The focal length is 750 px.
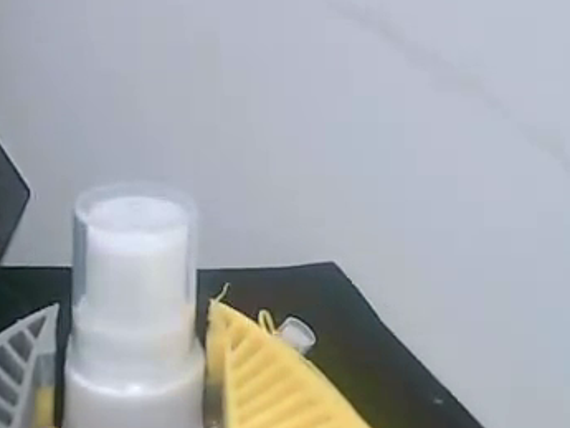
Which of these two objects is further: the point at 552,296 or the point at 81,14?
the point at 81,14

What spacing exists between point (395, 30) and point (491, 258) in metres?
0.175

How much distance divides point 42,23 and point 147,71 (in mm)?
171

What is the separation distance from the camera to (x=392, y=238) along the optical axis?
0.573m

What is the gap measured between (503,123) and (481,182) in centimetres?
4.1

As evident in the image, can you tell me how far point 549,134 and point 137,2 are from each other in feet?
1.302

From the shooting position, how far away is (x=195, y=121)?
26.65 inches

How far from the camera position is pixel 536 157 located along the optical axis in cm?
50.8

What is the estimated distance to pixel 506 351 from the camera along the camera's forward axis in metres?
0.528

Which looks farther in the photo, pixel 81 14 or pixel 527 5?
pixel 81 14

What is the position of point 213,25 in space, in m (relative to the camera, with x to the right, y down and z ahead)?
(-0.062, -0.165, 0.659)

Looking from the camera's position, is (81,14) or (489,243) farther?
(81,14)

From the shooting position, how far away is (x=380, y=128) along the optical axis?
573mm

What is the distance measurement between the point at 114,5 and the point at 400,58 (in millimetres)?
312

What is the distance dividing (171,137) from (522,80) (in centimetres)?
31.5

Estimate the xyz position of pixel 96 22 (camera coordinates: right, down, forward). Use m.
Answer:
(-0.188, -0.194, 0.741)

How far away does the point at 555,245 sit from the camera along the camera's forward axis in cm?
50.4

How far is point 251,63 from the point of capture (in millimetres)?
638

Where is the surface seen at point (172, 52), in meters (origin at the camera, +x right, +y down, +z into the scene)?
(-0.103, -0.150, 0.687)

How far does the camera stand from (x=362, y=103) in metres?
0.580

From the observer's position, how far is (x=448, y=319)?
551mm
